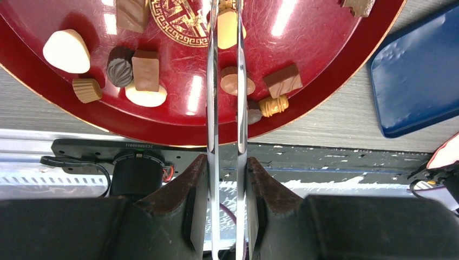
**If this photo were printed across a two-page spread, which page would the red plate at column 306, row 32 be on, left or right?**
right

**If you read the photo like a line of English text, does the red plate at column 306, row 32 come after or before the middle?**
after

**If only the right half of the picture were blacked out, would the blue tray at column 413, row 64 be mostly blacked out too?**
yes

